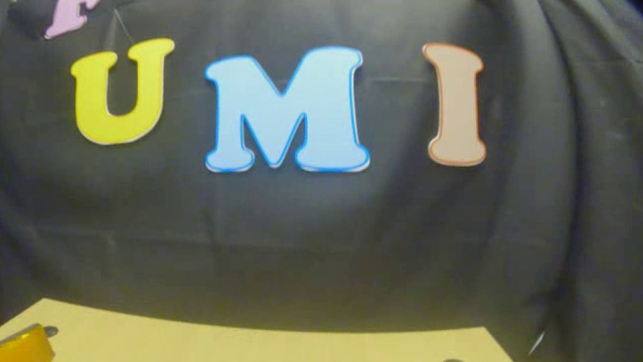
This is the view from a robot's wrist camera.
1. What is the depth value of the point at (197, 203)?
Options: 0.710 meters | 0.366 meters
0.710 meters
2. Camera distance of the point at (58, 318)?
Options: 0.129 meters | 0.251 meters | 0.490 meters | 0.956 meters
0.490 meters
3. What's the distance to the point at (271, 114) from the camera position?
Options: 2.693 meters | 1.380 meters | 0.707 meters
0.707 meters
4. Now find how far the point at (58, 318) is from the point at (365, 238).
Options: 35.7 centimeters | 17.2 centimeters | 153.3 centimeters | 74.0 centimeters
74.0 centimeters
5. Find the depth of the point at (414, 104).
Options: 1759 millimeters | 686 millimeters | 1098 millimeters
686 millimeters
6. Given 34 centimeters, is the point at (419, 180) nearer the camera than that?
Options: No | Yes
No
